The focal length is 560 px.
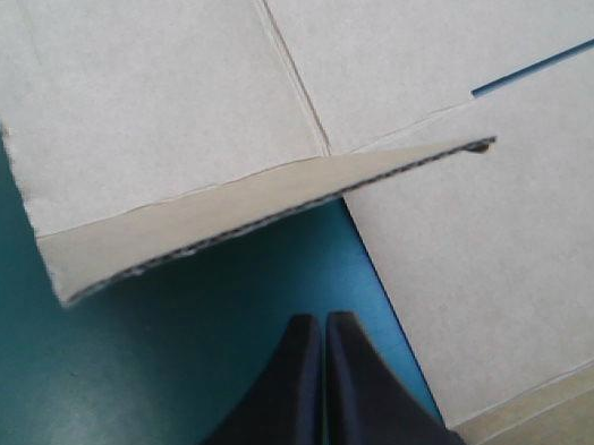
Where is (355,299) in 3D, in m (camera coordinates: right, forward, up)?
(0.020, 0.196, -0.027)

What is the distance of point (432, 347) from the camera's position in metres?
0.193

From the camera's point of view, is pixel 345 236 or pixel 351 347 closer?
pixel 351 347

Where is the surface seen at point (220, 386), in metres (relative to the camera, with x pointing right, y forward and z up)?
(-0.026, 0.194, -0.056)

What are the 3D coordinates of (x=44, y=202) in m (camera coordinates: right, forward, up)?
(-0.090, 0.206, 0.007)

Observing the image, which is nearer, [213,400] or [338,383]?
[338,383]

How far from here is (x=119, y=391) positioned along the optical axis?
0.195 metres

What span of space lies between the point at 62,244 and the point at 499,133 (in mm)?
161

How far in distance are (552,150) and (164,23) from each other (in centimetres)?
15.3

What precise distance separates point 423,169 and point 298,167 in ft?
0.150

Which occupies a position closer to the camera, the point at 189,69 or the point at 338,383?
the point at 338,383

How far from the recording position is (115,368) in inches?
7.72

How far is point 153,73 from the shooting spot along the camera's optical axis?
8.36 inches

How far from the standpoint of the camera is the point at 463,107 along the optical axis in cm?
20.6

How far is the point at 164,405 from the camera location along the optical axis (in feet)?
0.635

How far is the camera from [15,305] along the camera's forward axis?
20.1cm

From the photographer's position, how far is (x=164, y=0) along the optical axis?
0.712 feet

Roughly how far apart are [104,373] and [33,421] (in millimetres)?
27

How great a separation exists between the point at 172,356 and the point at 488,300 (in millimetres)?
111

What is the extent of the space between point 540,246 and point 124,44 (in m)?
0.170

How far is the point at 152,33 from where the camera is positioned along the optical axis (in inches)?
8.46
